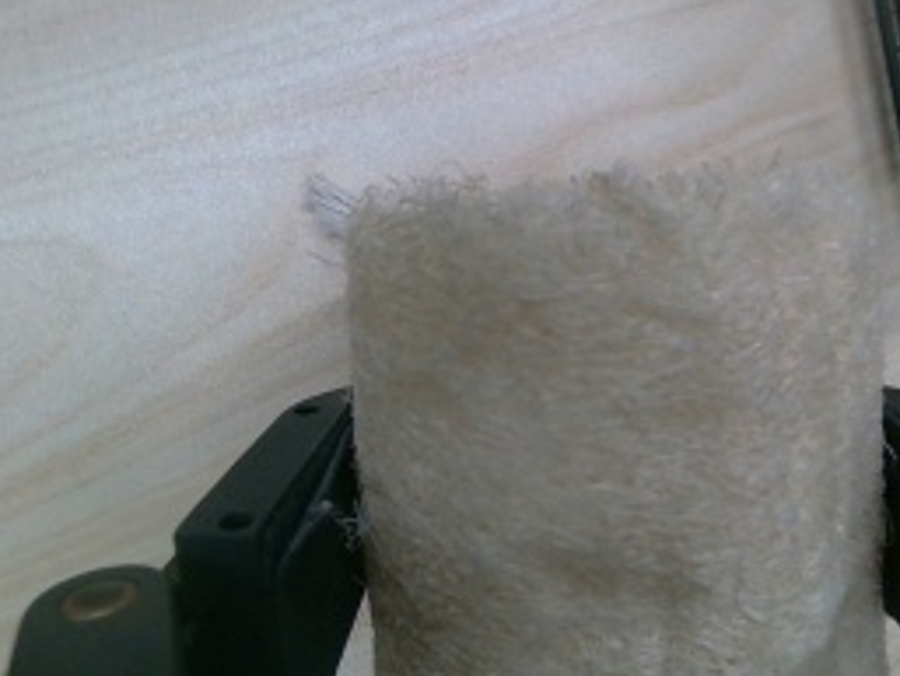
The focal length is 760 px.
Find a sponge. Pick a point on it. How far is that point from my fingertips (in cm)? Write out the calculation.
Where the fingertips would meet: at (612, 432), depth ≈ 11.2 cm
Sponge: at (618, 334), depth ≈ 6.9 cm
Ahead = object depth − fingertip depth = 6.9 − 11.2 = -4.3 cm
Right of the fingertips ≈ -0.4 cm
Down from the fingertips ≈ -1.1 cm
Straight-line distance = √(ahead² + right² + down²) = √((-4.3)² + (-0.4)² + (-1.1)²) = 4.5 cm
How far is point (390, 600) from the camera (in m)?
0.081
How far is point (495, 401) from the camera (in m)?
0.073
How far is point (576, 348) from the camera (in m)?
0.070
